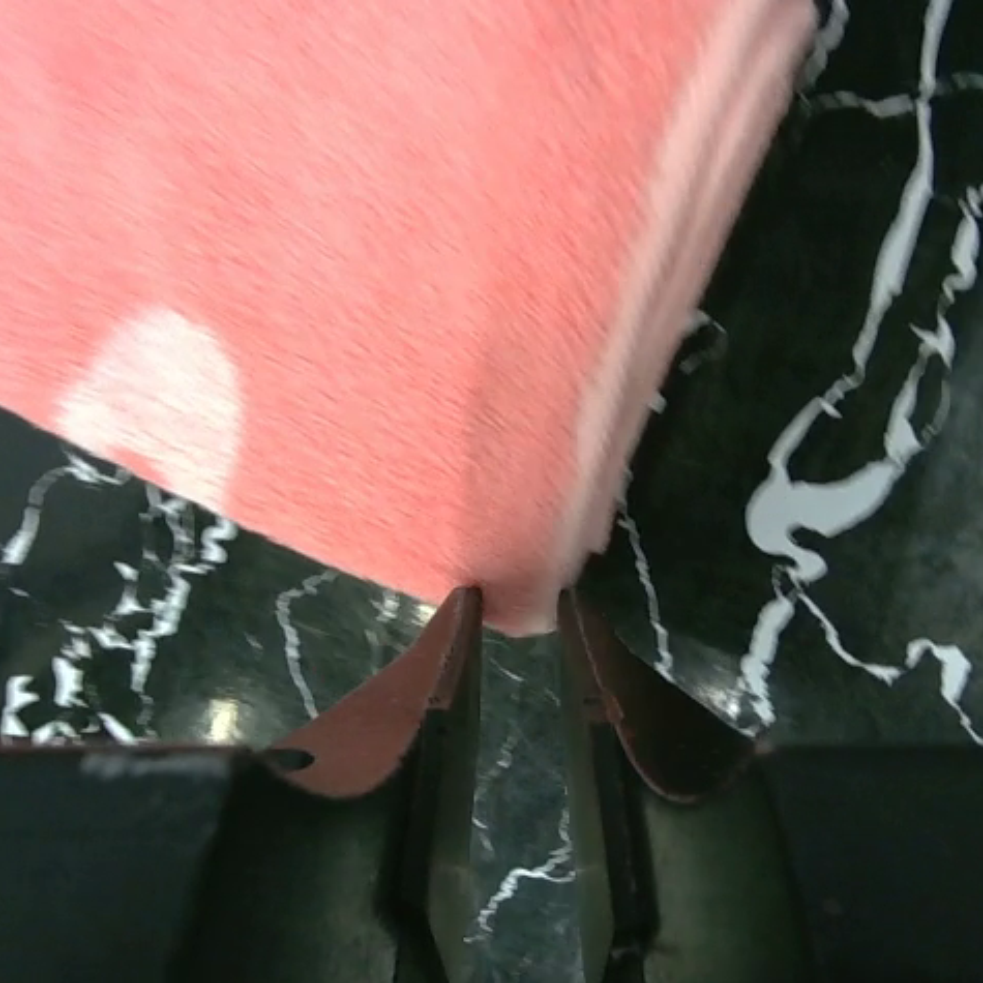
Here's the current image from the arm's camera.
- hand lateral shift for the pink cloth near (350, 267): Left: 0.027 meters.
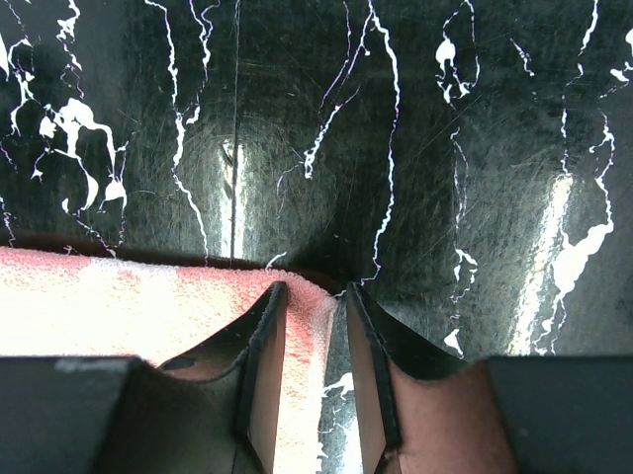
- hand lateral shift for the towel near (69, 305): Left: 0.101 meters.
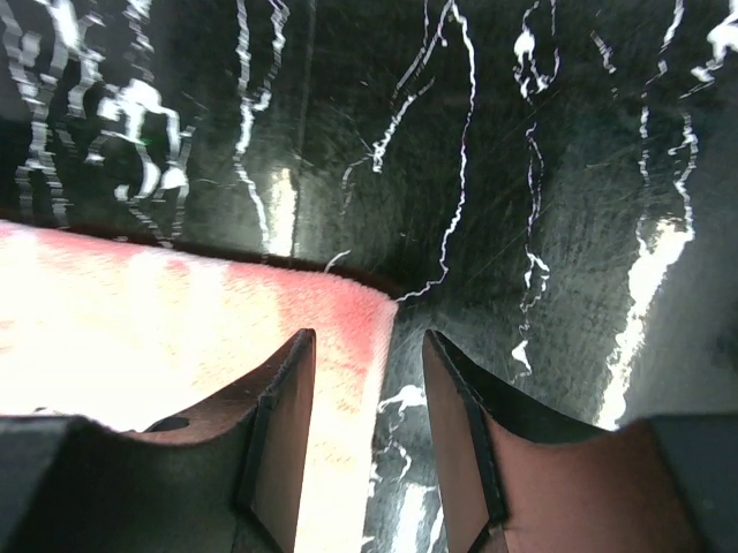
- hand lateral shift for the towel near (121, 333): Left: 0.103 meters.
